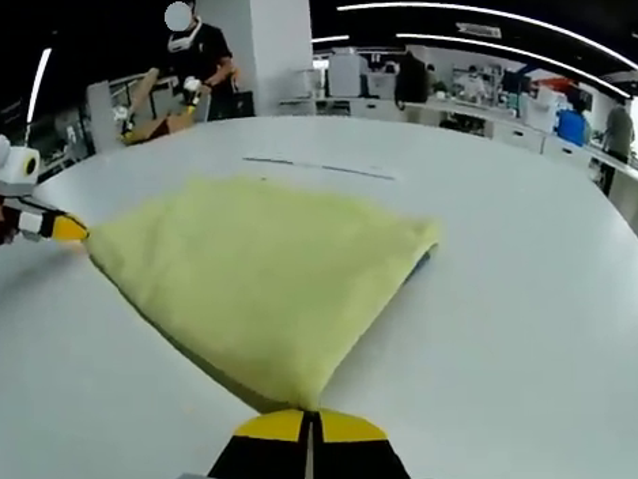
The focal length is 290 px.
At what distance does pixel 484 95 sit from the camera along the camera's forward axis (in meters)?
4.400

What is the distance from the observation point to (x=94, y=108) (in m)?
3.997

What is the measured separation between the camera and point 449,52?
4.694m

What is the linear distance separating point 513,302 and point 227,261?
0.212 metres

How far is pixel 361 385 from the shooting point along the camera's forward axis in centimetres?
12.7

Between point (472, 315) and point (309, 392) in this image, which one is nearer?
point (309, 392)

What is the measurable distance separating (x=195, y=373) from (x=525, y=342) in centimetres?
19.7

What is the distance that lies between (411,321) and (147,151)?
0.999m

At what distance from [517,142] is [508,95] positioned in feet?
12.670

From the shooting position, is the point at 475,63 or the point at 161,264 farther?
the point at 475,63

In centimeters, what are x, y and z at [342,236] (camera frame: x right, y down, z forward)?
(1.8, -0.3, 22.6)

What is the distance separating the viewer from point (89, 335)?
0.148 meters

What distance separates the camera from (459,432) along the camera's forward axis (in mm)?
99

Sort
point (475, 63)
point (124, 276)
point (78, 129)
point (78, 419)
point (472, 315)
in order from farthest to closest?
point (475, 63) → point (78, 129) → point (124, 276) → point (472, 315) → point (78, 419)

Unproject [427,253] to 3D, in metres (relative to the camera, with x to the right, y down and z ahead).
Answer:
(0.087, 0.010, 0.220)

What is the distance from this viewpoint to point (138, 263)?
0.215 meters

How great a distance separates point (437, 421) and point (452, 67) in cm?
654.8

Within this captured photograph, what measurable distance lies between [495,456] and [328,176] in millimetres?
369

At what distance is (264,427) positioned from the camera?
0.080 meters

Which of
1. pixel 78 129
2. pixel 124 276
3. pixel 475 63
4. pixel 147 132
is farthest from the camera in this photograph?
pixel 475 63

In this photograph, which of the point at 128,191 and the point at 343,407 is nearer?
the point at 343,407

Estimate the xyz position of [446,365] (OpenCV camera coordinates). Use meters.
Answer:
(0.070, 0.065, 0.133)

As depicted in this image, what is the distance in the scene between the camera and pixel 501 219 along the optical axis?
279 millimetres
